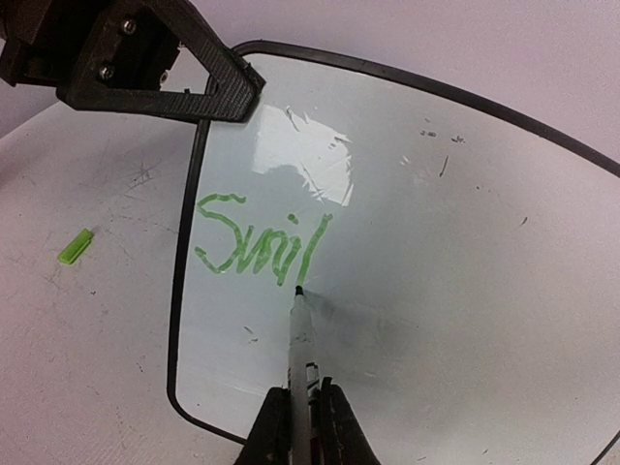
Input: What's the range from the camera to point (415, 242)? Use millimetres.
Output: 121 millimetres
Input: Where in the image do you see the marker, and how far from the camera (in millimetres)?
Output: (299, 334), 114 millimetres
Input: What's the distance from my viewpoint to point (359, 259)? Use millimetres.
Output: 127 millimetres
